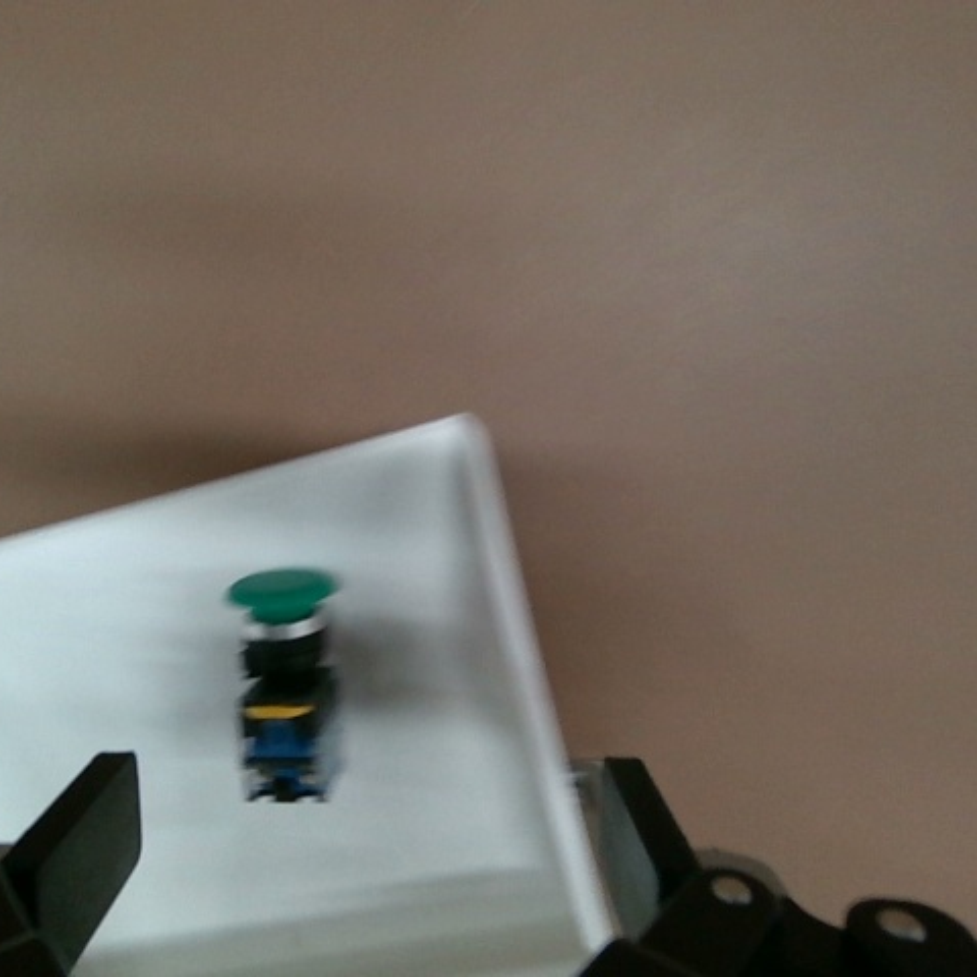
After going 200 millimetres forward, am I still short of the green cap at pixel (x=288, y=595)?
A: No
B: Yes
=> A
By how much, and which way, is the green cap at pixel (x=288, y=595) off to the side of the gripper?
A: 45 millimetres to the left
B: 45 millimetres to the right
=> A
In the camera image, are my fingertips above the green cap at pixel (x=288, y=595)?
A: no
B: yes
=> A
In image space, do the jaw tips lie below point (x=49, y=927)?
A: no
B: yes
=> A
